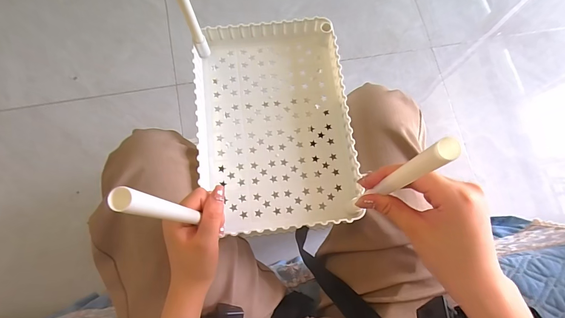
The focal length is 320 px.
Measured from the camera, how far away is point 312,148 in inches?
17.00

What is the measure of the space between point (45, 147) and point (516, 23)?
4.958 feet

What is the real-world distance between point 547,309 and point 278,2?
3.359 feet

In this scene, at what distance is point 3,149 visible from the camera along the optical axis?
86.3 centimetres

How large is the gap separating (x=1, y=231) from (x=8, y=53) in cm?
54.5

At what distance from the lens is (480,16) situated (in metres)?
1.089

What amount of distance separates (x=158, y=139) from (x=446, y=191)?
12.88 inches

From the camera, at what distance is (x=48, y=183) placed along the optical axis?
34.12 inches

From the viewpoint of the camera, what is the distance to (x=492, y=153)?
99.1cm

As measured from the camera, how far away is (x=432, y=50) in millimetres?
1004

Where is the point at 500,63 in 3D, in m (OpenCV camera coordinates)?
(0.705, -0.311, 1.024)

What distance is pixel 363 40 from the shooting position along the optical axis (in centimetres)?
101.7

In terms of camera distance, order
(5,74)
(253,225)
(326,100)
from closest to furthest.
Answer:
(253,225) < (326,100) < (5,74)

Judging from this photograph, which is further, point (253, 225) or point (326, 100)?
point (326, 100)

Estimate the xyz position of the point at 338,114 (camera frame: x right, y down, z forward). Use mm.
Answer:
(79, -63, 443)

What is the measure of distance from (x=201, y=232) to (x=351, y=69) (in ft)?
2.751

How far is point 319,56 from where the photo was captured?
1.524 ft

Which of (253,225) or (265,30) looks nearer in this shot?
(253,225)

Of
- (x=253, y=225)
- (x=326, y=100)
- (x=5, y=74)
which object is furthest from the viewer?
(x=5, y=74)

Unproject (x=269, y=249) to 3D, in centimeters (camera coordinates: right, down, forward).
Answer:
(-3.5, 23.7, 83.0)

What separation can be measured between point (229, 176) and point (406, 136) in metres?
0.235

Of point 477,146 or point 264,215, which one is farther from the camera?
point 477,146

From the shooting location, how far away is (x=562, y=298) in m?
0.462
